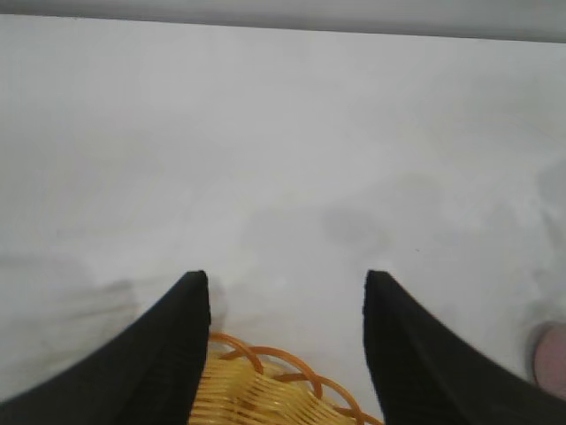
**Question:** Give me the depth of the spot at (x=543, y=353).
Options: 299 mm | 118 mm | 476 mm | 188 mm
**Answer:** 299 mm

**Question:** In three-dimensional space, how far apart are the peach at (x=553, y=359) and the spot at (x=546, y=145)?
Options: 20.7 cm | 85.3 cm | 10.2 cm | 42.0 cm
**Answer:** 20.7 cm

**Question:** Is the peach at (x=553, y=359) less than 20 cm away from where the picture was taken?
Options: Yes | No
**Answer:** No

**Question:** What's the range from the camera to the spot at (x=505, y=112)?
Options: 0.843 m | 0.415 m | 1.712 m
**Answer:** 0.415 m

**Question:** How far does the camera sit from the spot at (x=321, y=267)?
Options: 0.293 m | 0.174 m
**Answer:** 0.293 m

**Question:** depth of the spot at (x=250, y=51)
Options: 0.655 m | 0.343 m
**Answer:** 0.343 m

